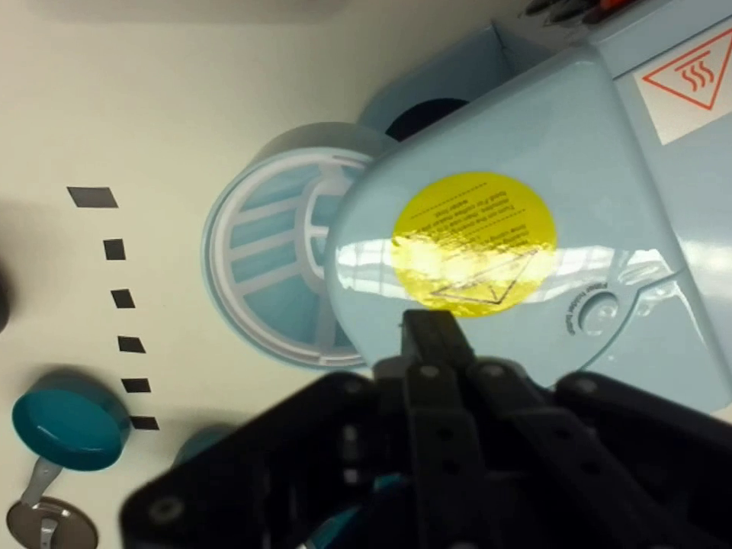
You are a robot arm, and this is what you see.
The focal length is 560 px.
### Find the glossy cover and give the pixel. If it isn't there, say 'missing'.
<593, 222>

